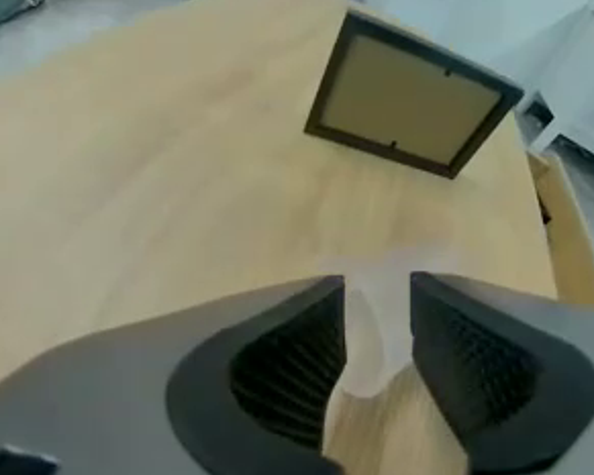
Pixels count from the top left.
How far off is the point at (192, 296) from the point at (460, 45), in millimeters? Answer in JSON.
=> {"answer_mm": 1771}
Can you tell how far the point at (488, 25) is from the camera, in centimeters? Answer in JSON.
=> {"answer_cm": 111.6}
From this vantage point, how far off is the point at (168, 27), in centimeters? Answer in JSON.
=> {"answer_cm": 26.6}
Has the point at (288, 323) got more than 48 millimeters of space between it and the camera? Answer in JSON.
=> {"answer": true}
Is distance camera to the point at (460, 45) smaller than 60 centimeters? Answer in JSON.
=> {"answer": false}
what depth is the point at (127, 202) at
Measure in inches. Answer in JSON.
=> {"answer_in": 7.0}
